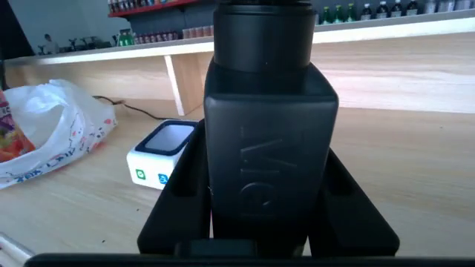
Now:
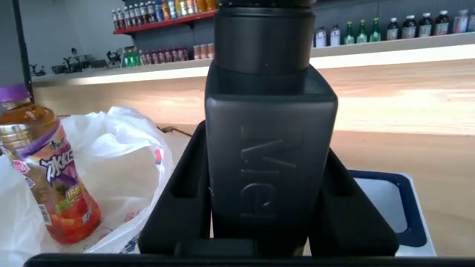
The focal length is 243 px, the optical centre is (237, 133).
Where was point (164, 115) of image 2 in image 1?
[118, 90]
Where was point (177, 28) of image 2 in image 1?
[168, 12]
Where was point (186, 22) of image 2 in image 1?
[176, 6]
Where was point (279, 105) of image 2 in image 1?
on the gripper
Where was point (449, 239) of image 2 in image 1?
hidden
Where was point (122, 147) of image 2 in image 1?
[44, 106]
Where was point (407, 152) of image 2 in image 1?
hidden
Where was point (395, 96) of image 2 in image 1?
hidden
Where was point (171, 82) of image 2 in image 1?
[118, 63]
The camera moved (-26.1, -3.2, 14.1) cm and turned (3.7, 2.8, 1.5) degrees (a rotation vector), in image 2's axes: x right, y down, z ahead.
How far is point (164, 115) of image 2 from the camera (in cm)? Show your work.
In image 1: (118, 90)
Lens distortion: small
Corrected for the turn = (118, 90) rotated by (-3.7, -2.8, -1.5) degrees = (103, 108)
Parallax in x = 103 - 164 = -61 px
Pixels from centre = 103 - 237 = -134 px
Depth = (focal length * move right - pixels from centre * move ahead) / parallax = (243 * (-26.1) - (-134) * 14.1) / (-61) = (-6342.3 - (-1889.4)) / (-61) = -4452.9 / (-61) = 73.0 cm
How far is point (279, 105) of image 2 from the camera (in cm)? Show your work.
In image 1: it moves with the camera, so can't triangulate
Estimated depth: about 6.2 cm
